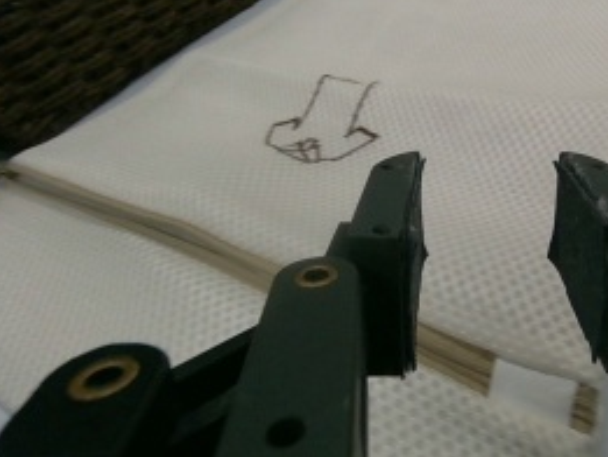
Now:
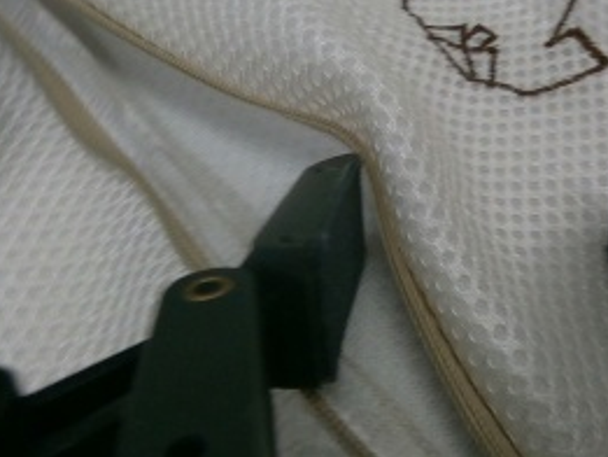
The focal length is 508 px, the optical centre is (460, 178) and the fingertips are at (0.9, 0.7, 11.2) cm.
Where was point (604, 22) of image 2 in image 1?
[372, 121]
